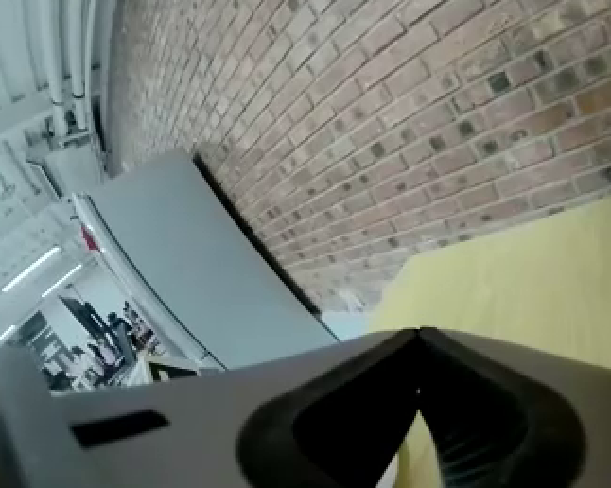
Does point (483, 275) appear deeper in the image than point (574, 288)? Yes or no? Yes
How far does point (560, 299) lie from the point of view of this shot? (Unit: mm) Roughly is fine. 248 mm
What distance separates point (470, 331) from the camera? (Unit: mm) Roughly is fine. 336 mm
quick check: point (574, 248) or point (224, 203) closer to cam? Point (574, 248)
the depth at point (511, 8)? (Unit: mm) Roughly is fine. 315 mm
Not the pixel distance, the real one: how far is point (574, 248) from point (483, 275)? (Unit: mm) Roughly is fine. 151 mm
